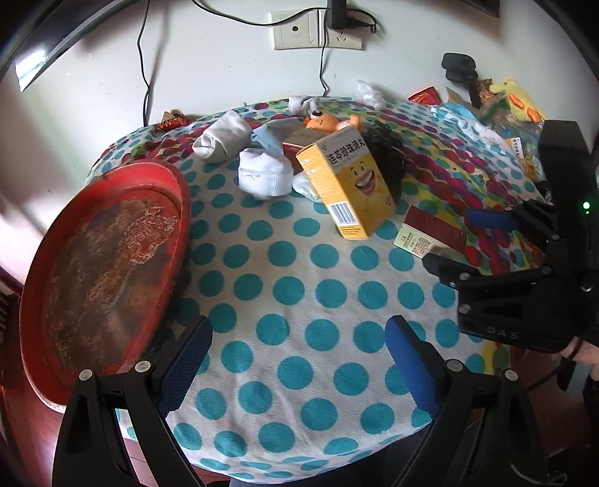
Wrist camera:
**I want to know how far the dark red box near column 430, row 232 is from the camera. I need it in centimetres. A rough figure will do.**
Looks like 17cm.

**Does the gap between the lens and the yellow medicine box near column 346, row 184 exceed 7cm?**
Yes

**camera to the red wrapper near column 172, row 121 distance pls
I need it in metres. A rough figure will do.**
About 0.36m.

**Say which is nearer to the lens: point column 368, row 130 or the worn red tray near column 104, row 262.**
The worn red tray near column 104, row 262, I think.

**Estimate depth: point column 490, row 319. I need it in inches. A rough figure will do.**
4in or so.

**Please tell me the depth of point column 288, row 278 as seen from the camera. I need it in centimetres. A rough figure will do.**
19cm, roughly.

